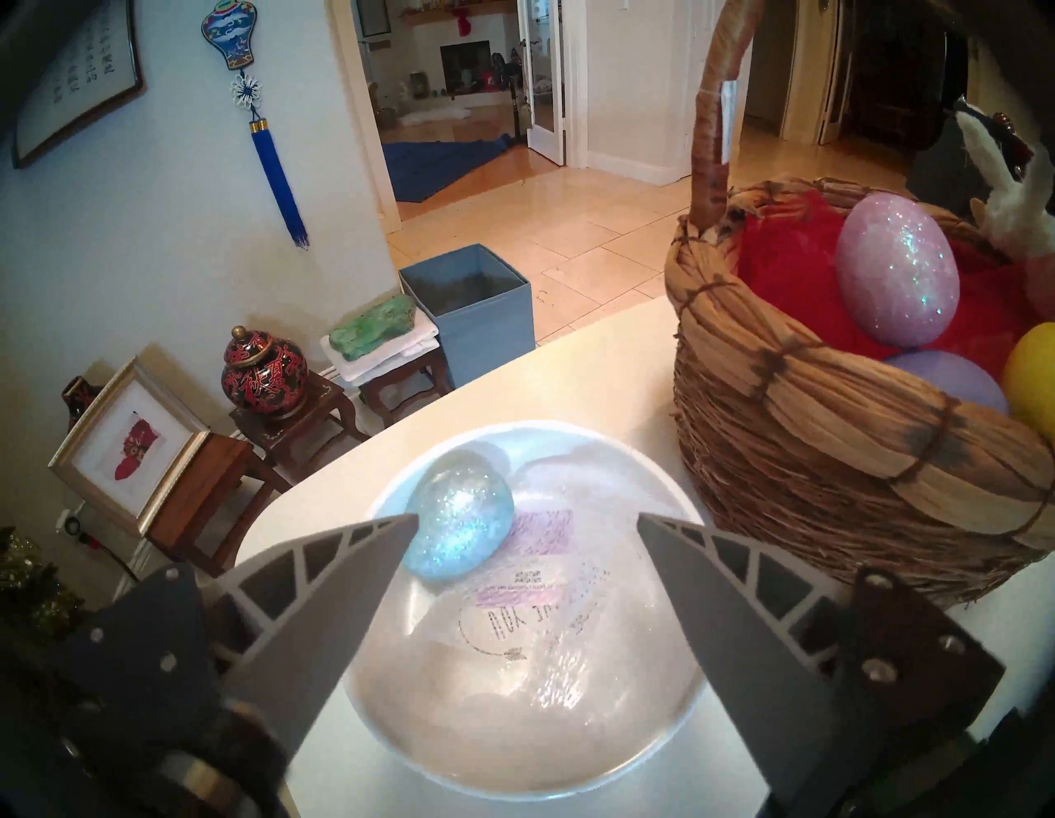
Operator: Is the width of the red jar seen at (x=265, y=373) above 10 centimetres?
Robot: yes
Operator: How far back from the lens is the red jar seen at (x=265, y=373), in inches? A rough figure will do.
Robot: 35
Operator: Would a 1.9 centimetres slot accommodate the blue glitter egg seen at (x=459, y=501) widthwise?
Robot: no
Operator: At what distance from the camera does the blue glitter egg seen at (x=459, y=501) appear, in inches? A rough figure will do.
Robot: 6
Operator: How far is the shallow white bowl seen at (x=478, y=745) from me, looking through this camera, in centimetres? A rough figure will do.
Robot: 12
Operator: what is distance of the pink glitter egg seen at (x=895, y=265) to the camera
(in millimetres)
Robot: 101
